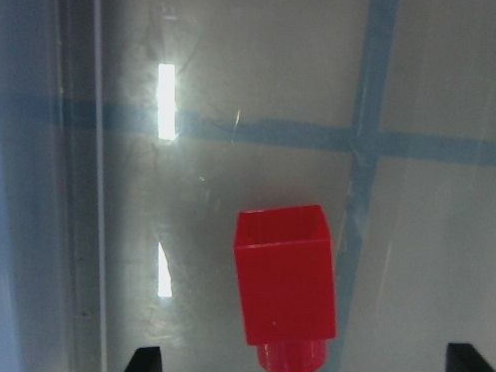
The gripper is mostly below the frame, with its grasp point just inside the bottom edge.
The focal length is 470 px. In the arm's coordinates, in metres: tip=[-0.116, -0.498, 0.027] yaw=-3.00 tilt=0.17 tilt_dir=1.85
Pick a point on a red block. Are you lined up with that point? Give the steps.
Red block: at (284, 292)
Where the gripper would land: (300, 355)
Gap right in the image ≈ -0.006 m
Gap up in the image ≈ 0.027 m
Image right, in the arm's axes = (cos(yaw), sin(yaw)) = (cos(-3.00), sin(-3.00)) = (-0.990, -0.141)
Image up, in the arm's axes = (-sin(yaw), cos(yaw)) = (0.141, -0.990)
Move = gap right · image right + gap up · image up = -0.006 · (-0.990, -0.141) + 0.027 · (0.141, -0.990) = (0.010, -0.026) m
New position = tip + move = (-0.116, -0.498) + (0.010, -0.026) = (-0.106, -0.524) m
Length of the move = √(0.010² + (-0.026)²) = 0.028 m
Lined up (within 0.02 m)? 0.028 ≥ 0.02, so no
